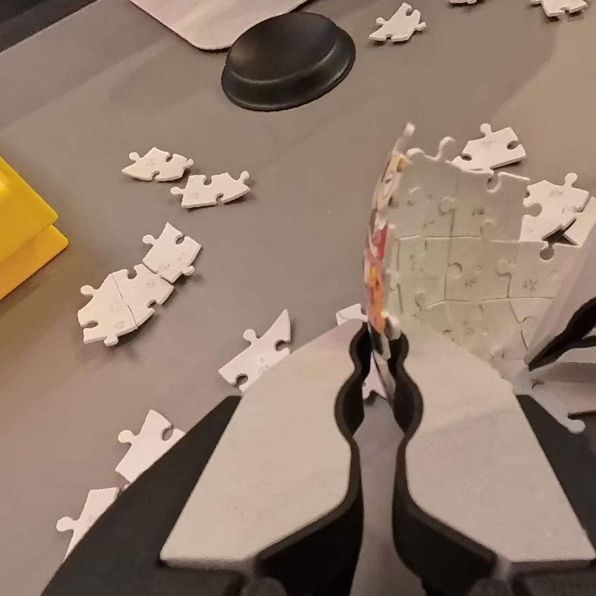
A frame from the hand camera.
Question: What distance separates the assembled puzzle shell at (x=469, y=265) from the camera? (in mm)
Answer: 161 mm.

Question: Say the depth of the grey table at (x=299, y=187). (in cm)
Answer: 25.3 cm.

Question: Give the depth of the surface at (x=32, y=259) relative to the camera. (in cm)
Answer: 26.9 cm.

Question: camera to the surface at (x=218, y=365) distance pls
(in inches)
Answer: 8.1 in.

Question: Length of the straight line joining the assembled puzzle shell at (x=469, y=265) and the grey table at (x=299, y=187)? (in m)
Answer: 0.120 m.

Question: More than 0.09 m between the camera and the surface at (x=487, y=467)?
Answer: Nope.

